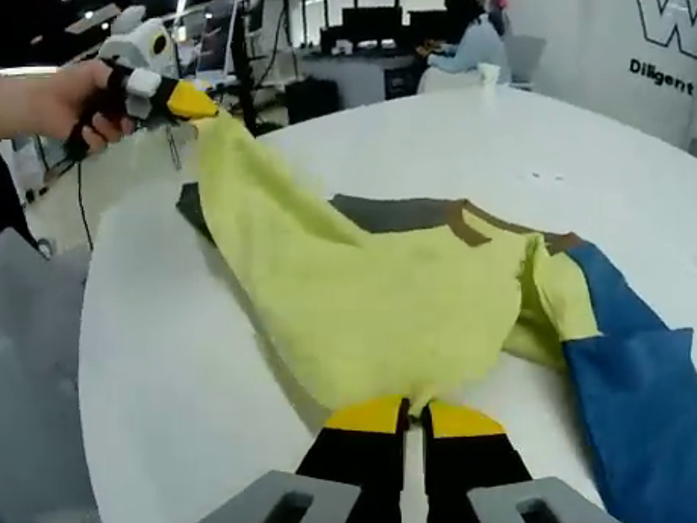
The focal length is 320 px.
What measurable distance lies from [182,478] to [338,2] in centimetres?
602.8

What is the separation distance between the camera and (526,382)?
17.0cm

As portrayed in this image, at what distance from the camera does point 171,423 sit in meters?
0.182

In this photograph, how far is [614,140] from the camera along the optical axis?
0.473m

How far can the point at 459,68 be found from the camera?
5.331 ft

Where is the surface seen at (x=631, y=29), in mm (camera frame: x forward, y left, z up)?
(1093, -1845, 1641)

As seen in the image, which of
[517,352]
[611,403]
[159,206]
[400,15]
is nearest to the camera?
[611,403]

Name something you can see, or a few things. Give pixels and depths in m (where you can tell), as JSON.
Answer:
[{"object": "blue sleeve", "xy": [647, 419], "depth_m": 0.117}, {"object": "garment", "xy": [405, 305]}, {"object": "round white desk", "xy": [693, 252]}]

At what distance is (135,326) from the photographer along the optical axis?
0.256 meters

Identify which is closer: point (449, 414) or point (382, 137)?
point (449, 414)

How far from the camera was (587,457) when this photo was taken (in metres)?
0.122

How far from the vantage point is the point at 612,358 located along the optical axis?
14.5 centimetres

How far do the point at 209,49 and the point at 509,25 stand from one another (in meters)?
2.323

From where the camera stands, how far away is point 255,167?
244 millimetres

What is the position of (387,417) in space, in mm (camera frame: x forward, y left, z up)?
(90, -10, -48)

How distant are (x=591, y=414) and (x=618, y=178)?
0.407 m

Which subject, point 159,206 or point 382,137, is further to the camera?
point 382,137

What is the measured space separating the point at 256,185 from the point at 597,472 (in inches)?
12.17
